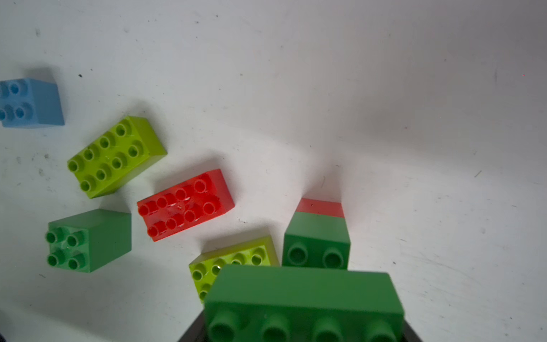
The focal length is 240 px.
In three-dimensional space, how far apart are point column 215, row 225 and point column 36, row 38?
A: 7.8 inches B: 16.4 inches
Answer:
A
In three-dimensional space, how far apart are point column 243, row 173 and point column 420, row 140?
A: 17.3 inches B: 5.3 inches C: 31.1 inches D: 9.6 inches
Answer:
B
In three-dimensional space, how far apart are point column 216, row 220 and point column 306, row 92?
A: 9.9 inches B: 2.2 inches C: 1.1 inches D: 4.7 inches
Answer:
D
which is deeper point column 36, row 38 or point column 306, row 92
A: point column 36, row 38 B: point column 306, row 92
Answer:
A
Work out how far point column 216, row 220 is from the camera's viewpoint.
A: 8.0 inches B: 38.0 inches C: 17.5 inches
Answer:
A
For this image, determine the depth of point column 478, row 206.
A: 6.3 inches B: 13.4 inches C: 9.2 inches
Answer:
A
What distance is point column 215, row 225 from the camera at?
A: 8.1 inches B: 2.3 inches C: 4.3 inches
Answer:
A
